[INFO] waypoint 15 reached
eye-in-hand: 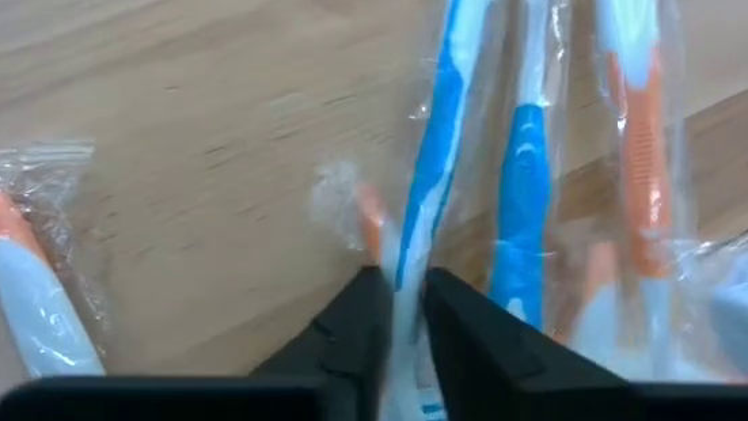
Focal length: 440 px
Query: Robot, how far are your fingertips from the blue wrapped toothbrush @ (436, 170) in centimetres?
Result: 3.1
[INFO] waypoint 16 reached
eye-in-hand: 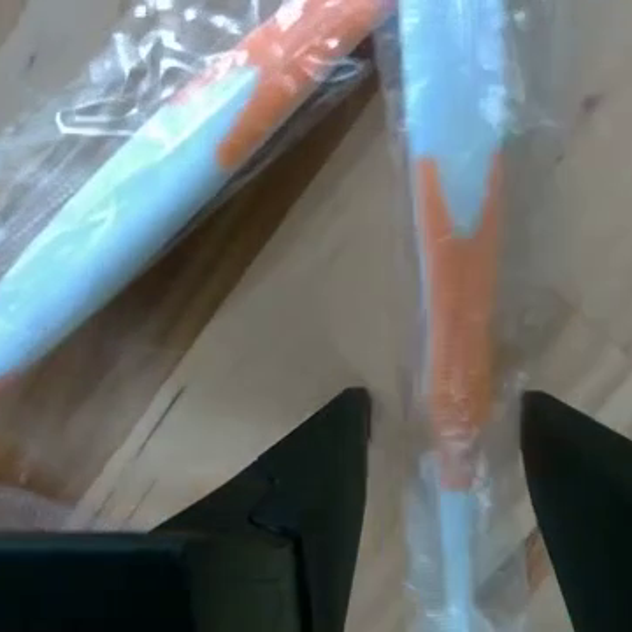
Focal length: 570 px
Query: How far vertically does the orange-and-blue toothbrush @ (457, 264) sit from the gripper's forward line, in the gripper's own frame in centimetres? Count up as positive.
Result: +3.3
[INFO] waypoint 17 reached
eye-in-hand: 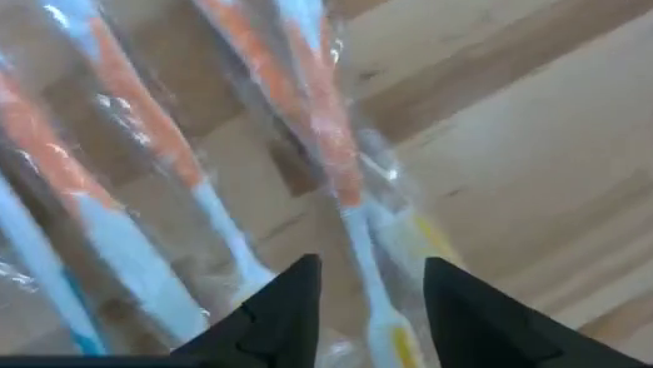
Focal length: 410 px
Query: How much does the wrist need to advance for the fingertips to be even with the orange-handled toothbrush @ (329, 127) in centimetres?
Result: 3.7
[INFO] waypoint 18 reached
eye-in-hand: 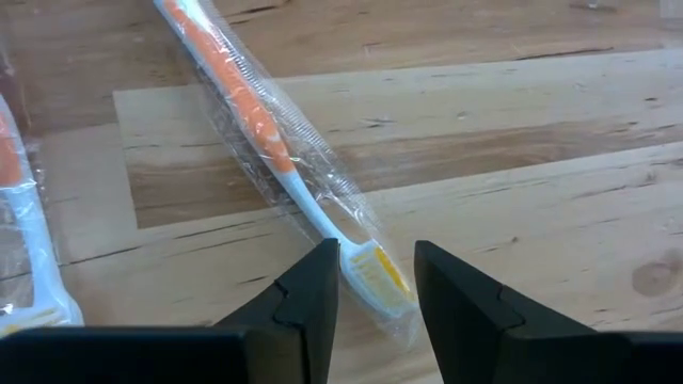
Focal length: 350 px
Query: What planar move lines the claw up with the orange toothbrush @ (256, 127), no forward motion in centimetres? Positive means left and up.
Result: (+3.8, +3.8)
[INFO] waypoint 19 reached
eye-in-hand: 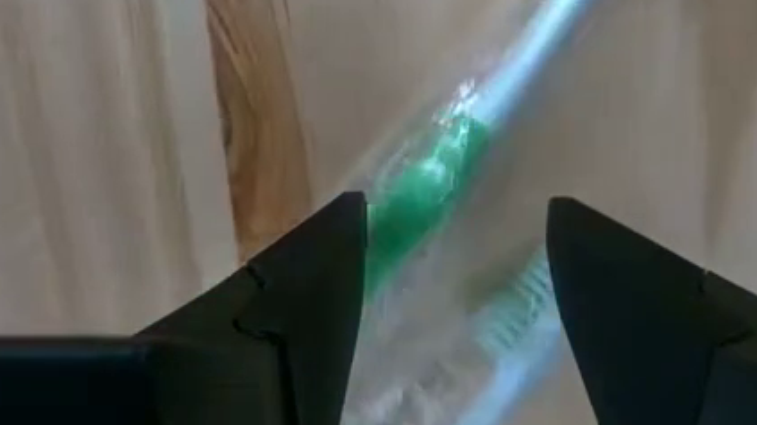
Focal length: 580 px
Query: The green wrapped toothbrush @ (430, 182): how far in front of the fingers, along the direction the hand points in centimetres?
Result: 0.7
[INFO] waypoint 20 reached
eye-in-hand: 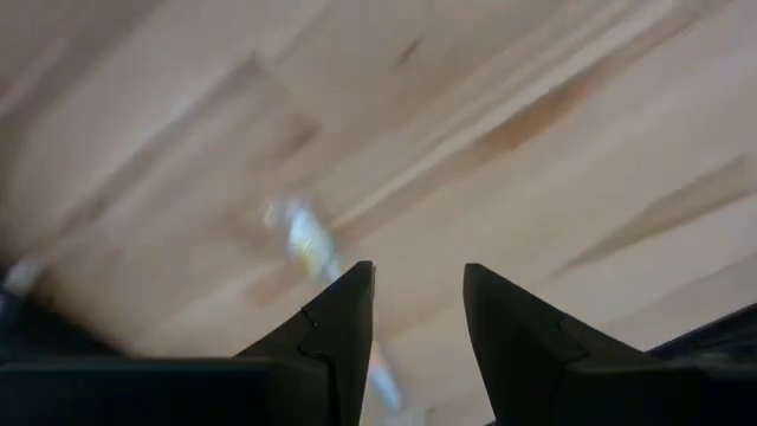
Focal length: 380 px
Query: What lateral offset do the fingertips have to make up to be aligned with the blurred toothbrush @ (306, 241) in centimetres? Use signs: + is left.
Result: +5.0
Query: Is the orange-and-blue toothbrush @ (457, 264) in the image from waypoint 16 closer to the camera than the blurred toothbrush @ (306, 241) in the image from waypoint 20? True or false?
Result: True
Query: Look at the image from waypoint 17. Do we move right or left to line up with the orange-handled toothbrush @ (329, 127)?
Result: left
